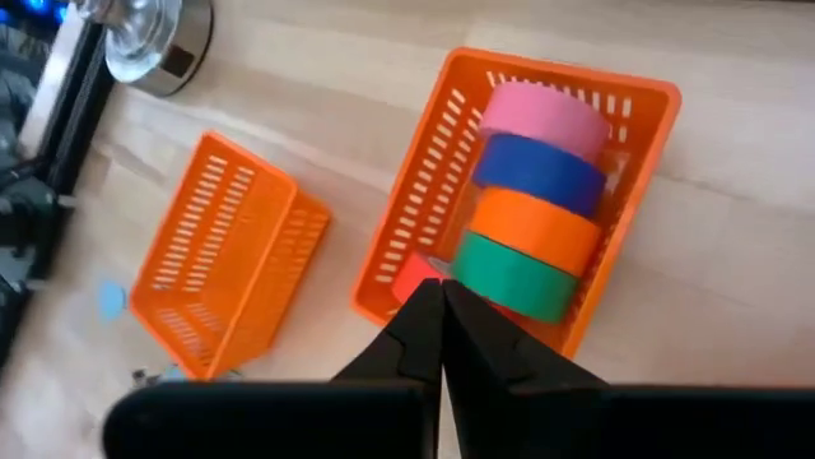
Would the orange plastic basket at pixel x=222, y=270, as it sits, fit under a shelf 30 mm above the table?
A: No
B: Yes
A
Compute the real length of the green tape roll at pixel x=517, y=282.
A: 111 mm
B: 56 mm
B
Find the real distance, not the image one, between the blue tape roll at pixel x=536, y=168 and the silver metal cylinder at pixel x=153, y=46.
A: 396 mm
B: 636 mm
A
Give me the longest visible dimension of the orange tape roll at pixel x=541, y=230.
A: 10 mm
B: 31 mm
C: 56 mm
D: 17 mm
C
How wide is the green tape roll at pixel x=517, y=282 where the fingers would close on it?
23 mm.
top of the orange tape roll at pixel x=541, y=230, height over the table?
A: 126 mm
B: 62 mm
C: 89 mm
B
